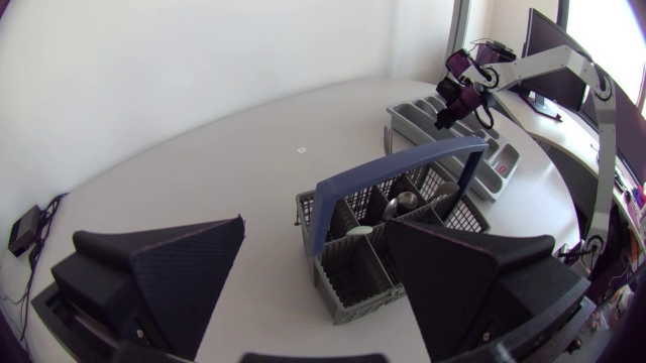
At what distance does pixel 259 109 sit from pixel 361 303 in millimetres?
615

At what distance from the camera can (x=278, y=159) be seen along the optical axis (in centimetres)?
50.3

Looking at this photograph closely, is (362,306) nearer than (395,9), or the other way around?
(362,306)

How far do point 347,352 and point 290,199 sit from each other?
284 mm

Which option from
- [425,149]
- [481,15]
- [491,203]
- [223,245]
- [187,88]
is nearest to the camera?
[223,245]

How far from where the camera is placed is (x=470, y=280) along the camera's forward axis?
0.146ft

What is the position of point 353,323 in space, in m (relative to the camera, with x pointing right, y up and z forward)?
(0.055, -0.217, 0.255)

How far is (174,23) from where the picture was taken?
41.4 cm

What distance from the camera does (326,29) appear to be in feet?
2.21

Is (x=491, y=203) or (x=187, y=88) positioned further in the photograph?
(x=187, y=88)

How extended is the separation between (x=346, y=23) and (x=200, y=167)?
66.6 centimetres

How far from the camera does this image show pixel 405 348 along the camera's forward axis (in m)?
0.22

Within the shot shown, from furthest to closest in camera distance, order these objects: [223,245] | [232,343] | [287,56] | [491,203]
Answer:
[287,56] → [491,203] → [232,343] → [223,245]

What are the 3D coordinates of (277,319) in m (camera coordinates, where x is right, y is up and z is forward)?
(-0.050, -0.213, 0.260)

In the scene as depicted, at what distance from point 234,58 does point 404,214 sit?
58.4 centimetres

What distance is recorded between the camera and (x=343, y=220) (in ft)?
0.89

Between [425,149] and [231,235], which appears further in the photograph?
[425,149]

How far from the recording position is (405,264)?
0.275ft

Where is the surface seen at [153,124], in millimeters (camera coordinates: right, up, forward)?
(-455, 114, 532)

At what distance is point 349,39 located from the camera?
743mm

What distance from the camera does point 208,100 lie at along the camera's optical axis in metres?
0.60

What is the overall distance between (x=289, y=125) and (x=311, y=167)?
0.579ft

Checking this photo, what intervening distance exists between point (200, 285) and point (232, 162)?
46.0cm
